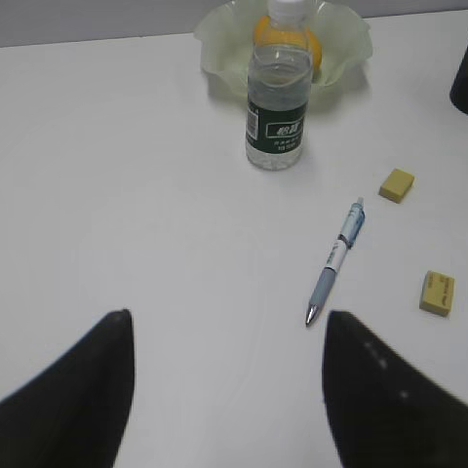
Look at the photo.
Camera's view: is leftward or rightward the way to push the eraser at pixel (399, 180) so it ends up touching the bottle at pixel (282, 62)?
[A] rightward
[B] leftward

B

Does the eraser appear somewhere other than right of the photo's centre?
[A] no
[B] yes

A

